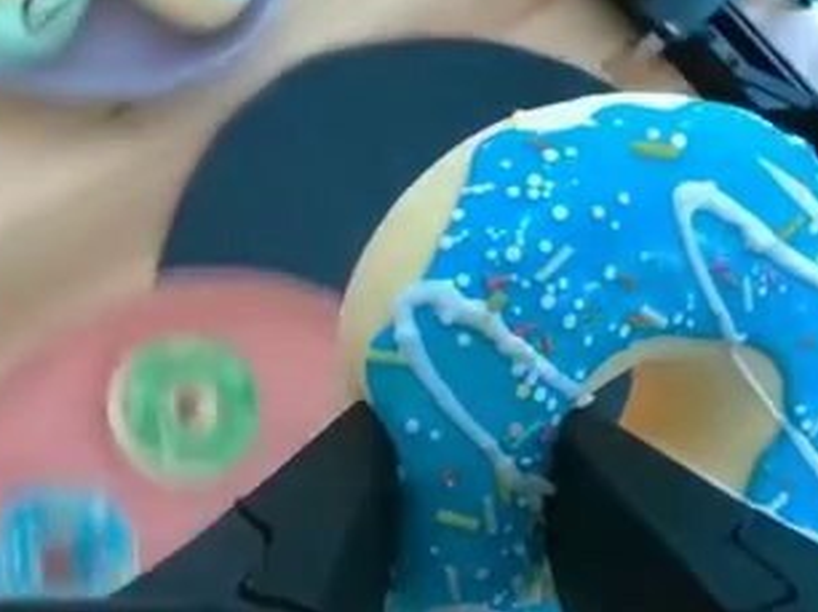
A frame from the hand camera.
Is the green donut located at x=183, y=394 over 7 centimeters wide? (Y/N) N
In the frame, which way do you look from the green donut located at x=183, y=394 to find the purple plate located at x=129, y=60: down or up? Up
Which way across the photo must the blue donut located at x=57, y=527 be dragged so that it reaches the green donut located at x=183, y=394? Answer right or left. Right
